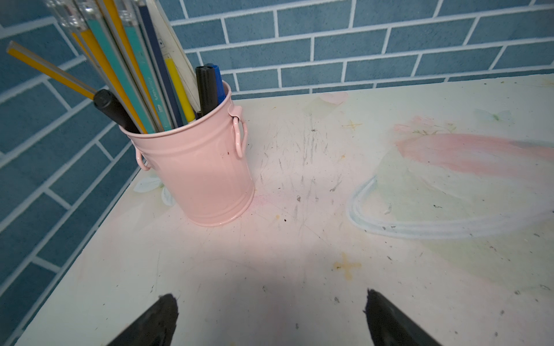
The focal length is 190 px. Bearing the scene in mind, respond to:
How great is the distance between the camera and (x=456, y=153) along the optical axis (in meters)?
0.246

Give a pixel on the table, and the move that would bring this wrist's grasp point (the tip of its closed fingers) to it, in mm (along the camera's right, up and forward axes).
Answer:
(299,239), offset (29, -1, 101)

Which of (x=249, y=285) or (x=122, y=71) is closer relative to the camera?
(x=122, y=71)

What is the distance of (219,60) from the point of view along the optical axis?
361mm

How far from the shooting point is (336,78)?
0.371 metres

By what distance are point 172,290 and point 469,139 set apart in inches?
15.56

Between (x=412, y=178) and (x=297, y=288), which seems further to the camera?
(x=412, y=178)

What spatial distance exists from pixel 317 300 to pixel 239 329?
6.6 cm

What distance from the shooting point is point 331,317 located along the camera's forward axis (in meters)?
0.153

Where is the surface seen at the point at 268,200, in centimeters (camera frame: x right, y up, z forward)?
(-0.3, -1.8, 23.2)

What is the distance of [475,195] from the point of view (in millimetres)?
207

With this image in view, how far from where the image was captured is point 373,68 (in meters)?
0.357

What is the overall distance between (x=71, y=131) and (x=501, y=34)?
707 millimetres

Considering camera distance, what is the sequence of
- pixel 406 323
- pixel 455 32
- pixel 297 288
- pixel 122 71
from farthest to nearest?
1. pixel 455 32
2. pixel 297 288
3. pixel 122 71
4. pixel 406 323

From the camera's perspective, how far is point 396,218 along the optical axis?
19.9 centimetres

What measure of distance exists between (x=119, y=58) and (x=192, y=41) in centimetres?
29.4

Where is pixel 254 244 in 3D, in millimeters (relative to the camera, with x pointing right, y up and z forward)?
(-17, -57, 199)

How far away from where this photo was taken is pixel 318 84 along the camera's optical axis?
38.0 centimetres
